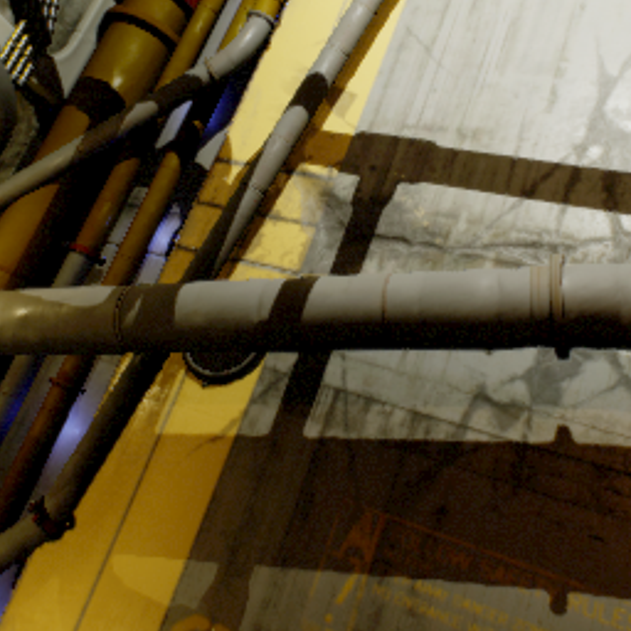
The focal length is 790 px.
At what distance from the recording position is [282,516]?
6.08 m

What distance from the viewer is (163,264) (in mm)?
7872

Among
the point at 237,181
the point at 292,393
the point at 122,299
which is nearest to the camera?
the point at 122,299

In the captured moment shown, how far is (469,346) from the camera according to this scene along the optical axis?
4.95 metres

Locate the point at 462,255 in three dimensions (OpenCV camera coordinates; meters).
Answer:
(1.18, -0.52, 6.26)

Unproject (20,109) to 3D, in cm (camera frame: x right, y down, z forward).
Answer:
(-322, -230, 854)

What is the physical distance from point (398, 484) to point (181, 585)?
1767mm

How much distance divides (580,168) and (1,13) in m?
5.82

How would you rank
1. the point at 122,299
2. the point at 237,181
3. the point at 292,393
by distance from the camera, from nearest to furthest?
1. the point at 122,299
2. the point at 292,393
3. the point at 237,181

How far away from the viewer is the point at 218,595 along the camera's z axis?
19.9ft

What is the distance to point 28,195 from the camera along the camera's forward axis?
25.8 feet

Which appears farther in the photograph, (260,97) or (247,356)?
(260,97)

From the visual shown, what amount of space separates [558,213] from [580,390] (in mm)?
1406

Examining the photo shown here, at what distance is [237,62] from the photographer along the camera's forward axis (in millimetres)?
7466

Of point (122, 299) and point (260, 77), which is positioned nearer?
point (122, 299)

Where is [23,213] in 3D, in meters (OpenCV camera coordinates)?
(-2.86, -1.06, 7.82)

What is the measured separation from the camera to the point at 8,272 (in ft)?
25.3

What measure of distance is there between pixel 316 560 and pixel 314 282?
2.01 meters

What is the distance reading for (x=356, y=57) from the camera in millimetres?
7353

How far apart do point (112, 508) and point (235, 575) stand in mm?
1213

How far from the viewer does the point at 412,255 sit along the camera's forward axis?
253 inches

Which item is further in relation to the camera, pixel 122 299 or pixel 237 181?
pixel 237 181

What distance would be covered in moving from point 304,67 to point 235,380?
3.15 meters
